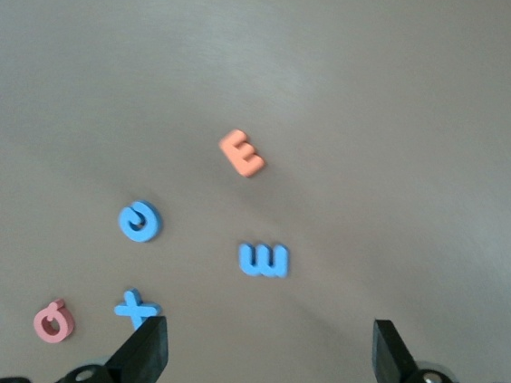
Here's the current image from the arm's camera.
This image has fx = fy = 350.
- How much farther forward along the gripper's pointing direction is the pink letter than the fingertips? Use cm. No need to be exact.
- 14 centimetres
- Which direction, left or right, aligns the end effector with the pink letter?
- Left
